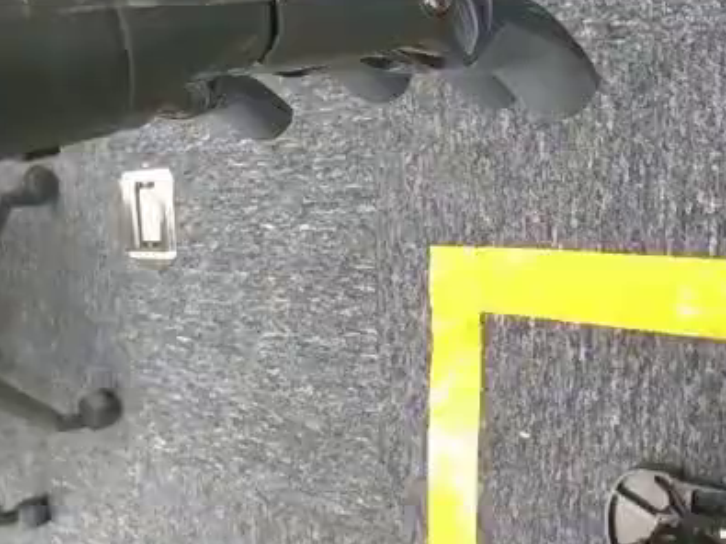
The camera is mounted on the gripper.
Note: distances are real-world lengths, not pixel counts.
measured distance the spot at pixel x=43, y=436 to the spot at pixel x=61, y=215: 27.6 cm
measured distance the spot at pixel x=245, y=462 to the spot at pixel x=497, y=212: 35.5 cm
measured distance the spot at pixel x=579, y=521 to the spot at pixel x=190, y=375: 42.6 cm
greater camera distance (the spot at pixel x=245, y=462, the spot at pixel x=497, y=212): The spot at pixel x=245, y=462
